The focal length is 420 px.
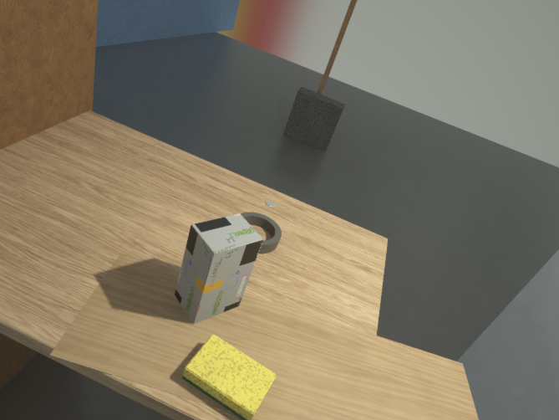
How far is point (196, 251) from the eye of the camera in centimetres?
60.0

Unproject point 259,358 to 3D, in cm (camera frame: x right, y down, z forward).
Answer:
(-3.1, 22.5, 63.7)

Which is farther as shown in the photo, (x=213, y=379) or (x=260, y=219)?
(x=260, y=219)

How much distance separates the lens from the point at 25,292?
60.3 centimetres

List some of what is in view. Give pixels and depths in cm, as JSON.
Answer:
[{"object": "box", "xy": [216, 266], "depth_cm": 58.9}, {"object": "sponge", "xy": [229, 377], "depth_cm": 56.6}]

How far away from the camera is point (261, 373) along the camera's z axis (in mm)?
587

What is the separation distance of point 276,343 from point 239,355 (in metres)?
0.09

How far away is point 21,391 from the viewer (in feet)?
4.04

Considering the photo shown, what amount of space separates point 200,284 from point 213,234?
0.08 m

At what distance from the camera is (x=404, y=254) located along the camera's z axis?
8.001 ft

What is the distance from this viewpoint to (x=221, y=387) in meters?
0.55

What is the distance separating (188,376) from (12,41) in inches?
26.84

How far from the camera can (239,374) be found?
57.5 centimetres

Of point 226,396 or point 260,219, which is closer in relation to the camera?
point 226,396

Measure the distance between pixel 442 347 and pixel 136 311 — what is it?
1676mm

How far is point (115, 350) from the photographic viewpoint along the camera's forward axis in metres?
0.57

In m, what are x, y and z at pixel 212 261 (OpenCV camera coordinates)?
(-0.092, 0.071, 0.574)

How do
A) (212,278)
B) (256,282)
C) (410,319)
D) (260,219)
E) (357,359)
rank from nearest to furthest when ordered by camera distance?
(212,278) < (357,359) < (256,282) < (260,219) < (410,319)
